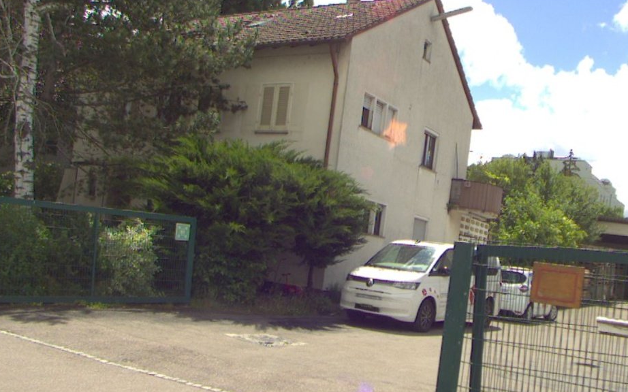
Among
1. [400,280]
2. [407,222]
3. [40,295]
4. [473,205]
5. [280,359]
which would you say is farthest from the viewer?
[473,205]

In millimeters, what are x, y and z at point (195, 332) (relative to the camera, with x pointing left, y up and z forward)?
(1846, -2043, 10426)

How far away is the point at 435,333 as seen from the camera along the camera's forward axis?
45.8ft

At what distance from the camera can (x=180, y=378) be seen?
728cm

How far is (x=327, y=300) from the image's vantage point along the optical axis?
15588 millimetres

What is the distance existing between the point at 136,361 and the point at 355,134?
445 inches

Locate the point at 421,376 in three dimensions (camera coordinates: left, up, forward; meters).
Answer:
(-1.42, -2.28, 8.62)

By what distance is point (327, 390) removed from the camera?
726 cm

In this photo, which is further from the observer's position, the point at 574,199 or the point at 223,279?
the point at 574,199

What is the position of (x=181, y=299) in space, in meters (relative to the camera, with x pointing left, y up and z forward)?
(2.54, -1.92, 12.99)

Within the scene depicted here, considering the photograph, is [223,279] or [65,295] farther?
[223,279]

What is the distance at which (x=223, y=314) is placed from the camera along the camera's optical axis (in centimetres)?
1320

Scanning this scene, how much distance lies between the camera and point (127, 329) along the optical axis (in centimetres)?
996

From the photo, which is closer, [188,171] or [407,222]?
[188,171]

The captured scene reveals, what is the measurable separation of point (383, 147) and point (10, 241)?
426 inches

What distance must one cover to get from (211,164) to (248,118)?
518 centimetres

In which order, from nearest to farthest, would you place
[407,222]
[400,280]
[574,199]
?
[400,280] → [407,222] → [574,199]

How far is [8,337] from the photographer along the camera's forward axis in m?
8.80

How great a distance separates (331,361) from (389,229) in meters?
11.4

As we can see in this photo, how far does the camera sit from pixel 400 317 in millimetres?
13336

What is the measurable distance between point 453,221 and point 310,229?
36.3ft

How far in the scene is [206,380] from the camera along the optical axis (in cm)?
727

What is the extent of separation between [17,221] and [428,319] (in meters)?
7.89
